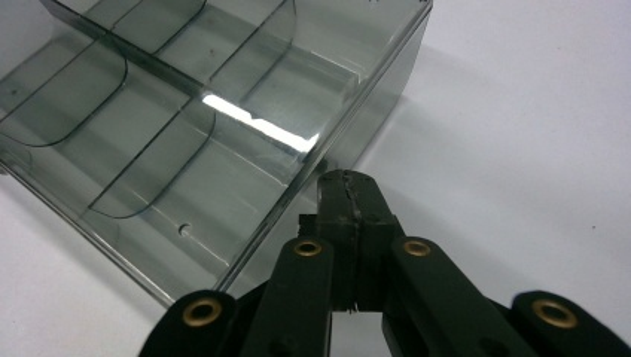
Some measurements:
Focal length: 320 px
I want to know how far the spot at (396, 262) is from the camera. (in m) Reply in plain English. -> The camera is separated from the spot at (396, 262) by 0.07 m.
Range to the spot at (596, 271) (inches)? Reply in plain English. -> The depth of the spot at (596, 271) is 5 in.
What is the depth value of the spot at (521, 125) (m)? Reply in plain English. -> Relative to the camera, the spot at (521, 125) sits at a depth of 0.14 m.
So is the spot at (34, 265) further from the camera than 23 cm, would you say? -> no
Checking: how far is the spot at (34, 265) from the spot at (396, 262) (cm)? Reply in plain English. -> The direct distance between the spot at (34, 265) and the spot at (396, 262) works out to 15 cm.
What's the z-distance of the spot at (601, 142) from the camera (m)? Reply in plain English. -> The spot at (601, 142) is at a depth of 0.14 m.
